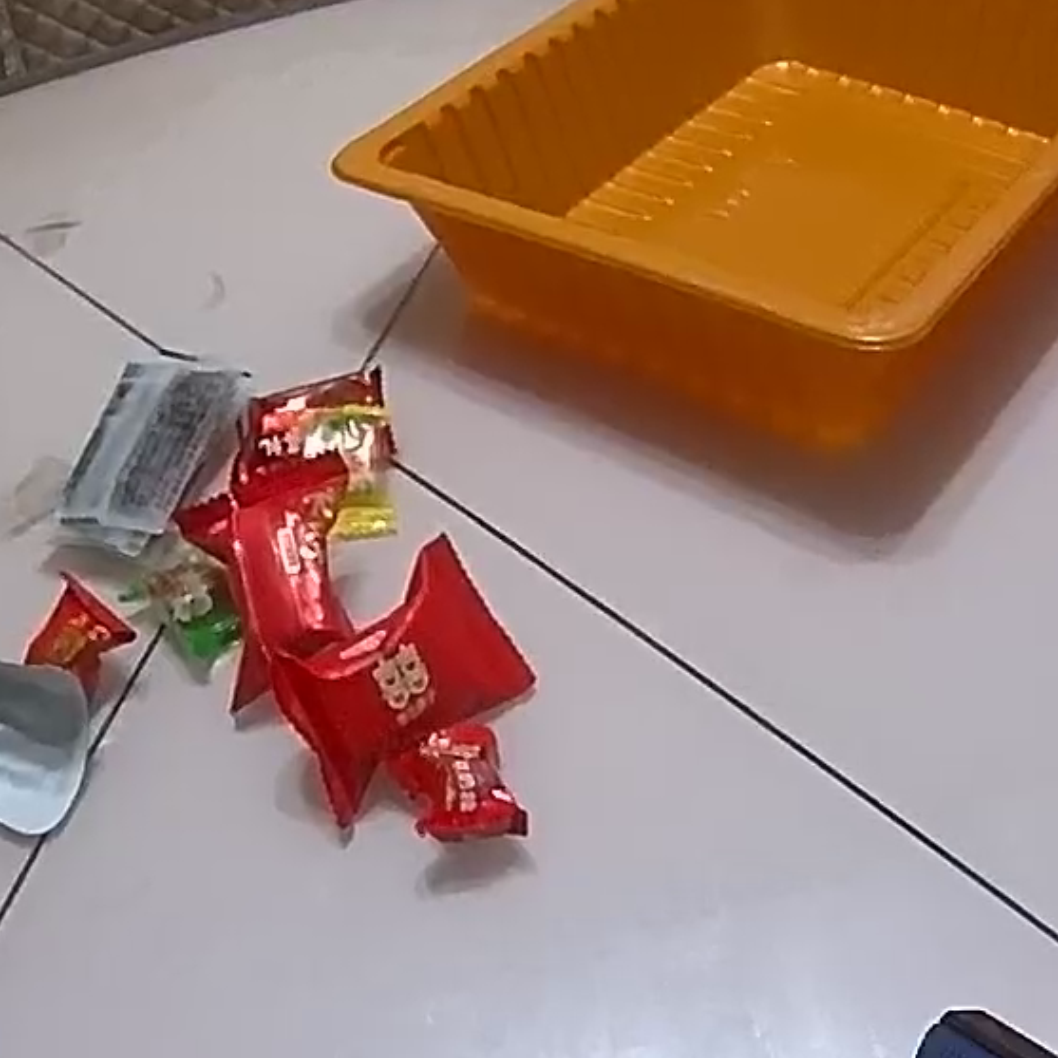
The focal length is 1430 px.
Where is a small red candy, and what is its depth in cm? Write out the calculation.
Position in the image: (458, 794)
Opposite edges: (433, 731), (477, 839)
Apparent size = sqrt((477 - 433)^2 + (839 - 731)^2) = 117 px
Actual size ≈ 3.0 cm
Distance from the camera = focal length * actual size / apparent size = 1430 * 3.0 / 117 = 36.7 cm
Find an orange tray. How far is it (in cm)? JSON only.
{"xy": [743, 177], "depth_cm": 53.0}
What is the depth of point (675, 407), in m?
0.453
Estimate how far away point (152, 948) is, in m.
0.355
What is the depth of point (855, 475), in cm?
42.0
